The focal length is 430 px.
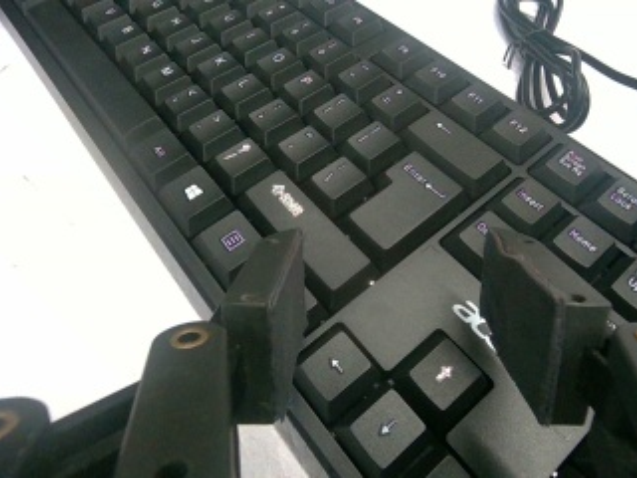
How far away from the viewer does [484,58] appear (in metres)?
0.198

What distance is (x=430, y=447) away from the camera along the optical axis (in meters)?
0.099

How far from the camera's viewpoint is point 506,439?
0.098m

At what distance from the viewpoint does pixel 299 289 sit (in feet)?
0.298

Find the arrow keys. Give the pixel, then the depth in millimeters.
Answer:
(389, 429), 99 millimeters

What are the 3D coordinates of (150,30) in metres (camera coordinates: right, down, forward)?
(-0.073, -0.091, 0.196)

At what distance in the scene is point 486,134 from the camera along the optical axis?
145 mm

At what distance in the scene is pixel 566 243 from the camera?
11.7 cm

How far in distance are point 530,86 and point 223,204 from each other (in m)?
0.140

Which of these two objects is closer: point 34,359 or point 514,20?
point 34,359

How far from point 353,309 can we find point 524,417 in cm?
5.0

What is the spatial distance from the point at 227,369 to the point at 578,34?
0.771 ft

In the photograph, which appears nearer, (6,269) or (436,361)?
(436,361)

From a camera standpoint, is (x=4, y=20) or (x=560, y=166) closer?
(x=560, y=166)

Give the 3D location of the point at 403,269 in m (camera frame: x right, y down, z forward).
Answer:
(0.024, 0.009, 0.123)

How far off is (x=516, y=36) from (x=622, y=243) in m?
0.125

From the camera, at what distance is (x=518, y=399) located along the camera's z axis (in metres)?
0.102

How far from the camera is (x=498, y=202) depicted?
12.7 cm
